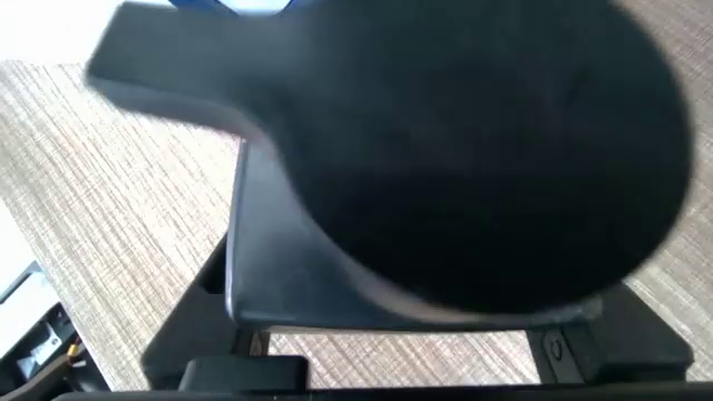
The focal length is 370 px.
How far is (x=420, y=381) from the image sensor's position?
0.15 metres

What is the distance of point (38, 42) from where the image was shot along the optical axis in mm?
200

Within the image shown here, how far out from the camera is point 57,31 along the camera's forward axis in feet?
0.64

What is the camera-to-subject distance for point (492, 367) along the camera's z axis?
0.14 m

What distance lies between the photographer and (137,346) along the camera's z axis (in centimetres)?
16.0

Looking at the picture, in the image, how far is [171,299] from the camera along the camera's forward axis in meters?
0.16
